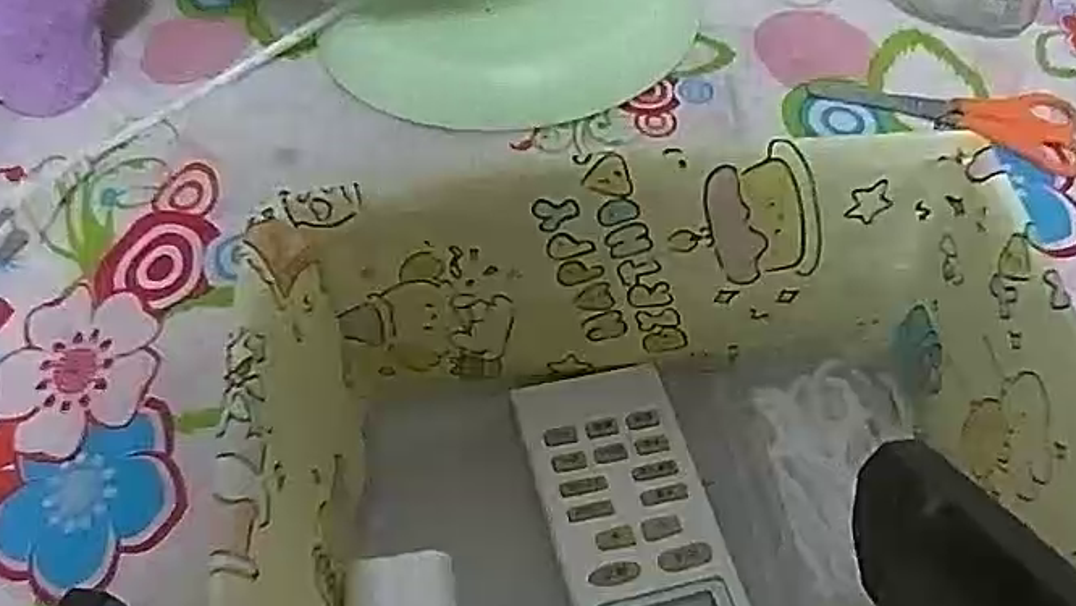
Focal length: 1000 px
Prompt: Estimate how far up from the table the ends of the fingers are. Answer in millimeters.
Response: To bring its tips level with the table, the hand must descend 145 millimetres.

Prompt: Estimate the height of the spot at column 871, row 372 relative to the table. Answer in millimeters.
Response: Relative to the table, the height of the spot at column 871, row 372 is 24 millimetres.

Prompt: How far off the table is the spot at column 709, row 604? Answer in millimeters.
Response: Measured up from the table, the spot at column 709, row 604 is at 30 millimetres.

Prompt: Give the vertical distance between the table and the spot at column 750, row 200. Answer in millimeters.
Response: Relative to the table, the height of the spot at column 750, row 200 is 84 millimetres.

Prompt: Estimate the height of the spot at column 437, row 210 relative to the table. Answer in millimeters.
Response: The spot at column 437, row 210 is 92 millimetres above the table.

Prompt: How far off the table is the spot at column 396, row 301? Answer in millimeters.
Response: Relative to the table, the height of the spot at column 396, row 301 is 62 millimetres.

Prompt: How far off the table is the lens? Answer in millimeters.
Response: The camera is 270 millimetres above the table.

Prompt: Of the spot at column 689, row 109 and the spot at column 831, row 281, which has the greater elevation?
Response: Of the spot at column 689, row 109 and the spot at column 831, row 281, the spot at column 831, row 281 is higher.

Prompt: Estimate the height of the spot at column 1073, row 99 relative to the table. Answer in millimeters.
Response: Measured up from the table, the spot at column 1073, row 99 is at 0 millimetres.

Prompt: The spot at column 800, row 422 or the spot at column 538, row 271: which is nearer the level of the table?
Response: Of the spot at column 800, row 422 and the spot at column 538, row 271, the spot at column 800, row 422 is lower.

